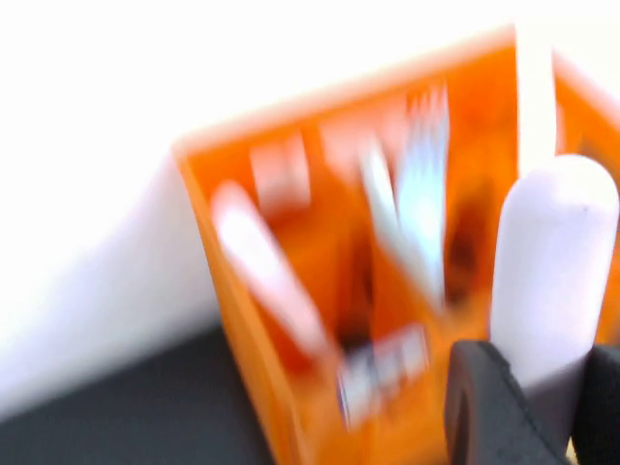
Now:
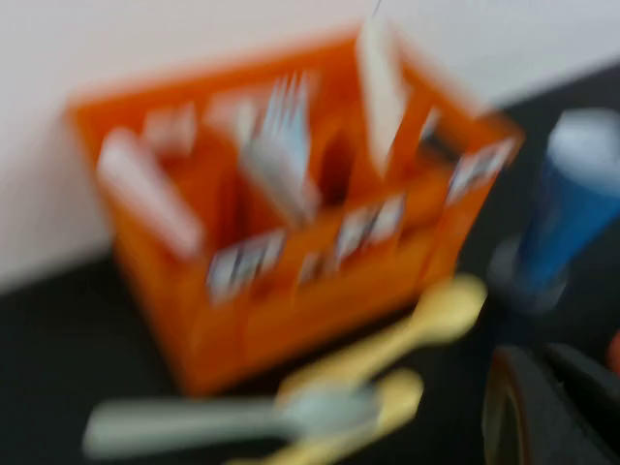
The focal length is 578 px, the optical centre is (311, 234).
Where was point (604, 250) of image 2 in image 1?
out of view
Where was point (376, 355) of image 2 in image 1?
out of view
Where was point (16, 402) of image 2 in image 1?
out of view
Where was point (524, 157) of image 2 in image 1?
out of view
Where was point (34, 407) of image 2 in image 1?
out of view
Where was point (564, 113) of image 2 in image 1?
out of view
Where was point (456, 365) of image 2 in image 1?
out of view
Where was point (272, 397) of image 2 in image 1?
out of view
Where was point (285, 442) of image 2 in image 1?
out of view
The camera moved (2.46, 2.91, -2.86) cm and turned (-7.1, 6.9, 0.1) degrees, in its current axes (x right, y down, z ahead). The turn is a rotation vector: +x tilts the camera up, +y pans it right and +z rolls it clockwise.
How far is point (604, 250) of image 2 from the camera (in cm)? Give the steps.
In image 1: out of view, so can't triangulate
Depth ~ 41.9 cm
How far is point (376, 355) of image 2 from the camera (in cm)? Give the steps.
In image 1: out of view, so can't triangulate
Depth ~ 35.6 cm
